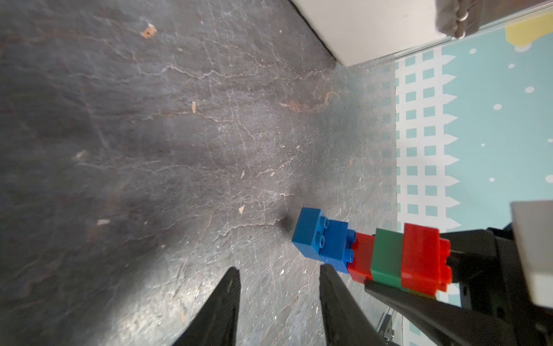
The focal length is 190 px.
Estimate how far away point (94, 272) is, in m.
0.082
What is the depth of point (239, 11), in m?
0.146
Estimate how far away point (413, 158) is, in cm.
65.8
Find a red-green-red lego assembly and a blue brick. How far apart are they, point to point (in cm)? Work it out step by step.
Red-green-red lego assembly: pixel (398, 260), depth ≈ 14.2 cm
Blue brick: pixel (308, 239), depth ≈ 16.1 cm
Difference across the image ≈ 6.4 cm
Depth difference = 16.1 - 14.2 = 1.9 cm
Total distance = √(difference across the image² + depth difference²) = √(6.4² + 1.9²) = 6.7 cm
